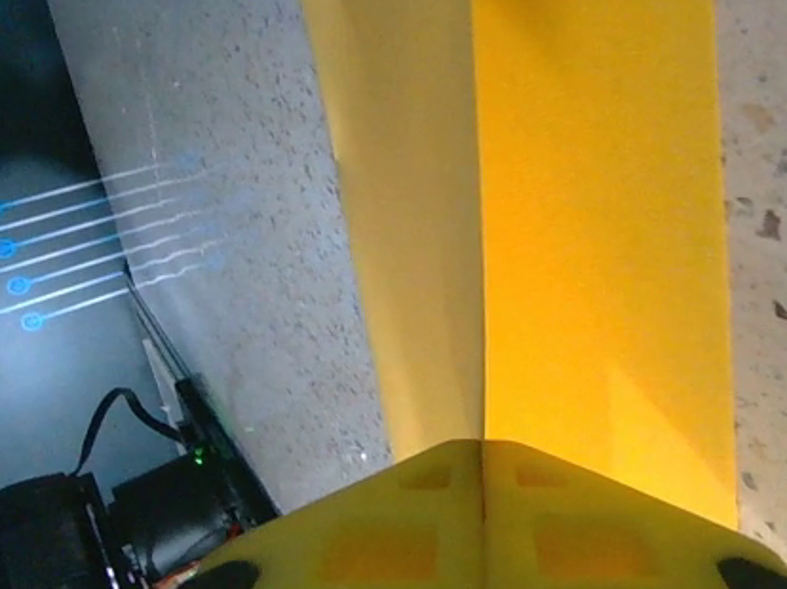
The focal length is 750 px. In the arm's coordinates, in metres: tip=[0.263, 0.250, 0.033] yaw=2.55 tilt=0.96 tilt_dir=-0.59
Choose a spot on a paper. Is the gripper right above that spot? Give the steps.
Paper: at (595, 82)
Going straight down, the gripper lands at: (622, 403)
Gap right in the picture ~ -0.008 m
Gap up in the picture ~ 0.045 m
Picture right, in the arm's axes = (cos(yaw), sin(yaw)) = (cos(2.55), sin(2.55)) = (-0.830, 0.558)
Picture up, in the arm's axes = (-sin(yaw), cos(yaw)) = (-0.558, -0.830)
Move = gap right * picture right + gap up * picture up = -0.008 * (-0.830, 0.558) + 0.045 * (-0.558, -0.830) = (-0.018, -0.042) m
Goal = tip + move = (0.263, 0.250) + (-0.018, -0.042) = (0.245, 0.208) m
Length of the move = sqrt((-0.018)**2 + (-0.042)**2) = 0.046 m
Lined up (within 0.02 m)? 0.046 >= 0.02, so no
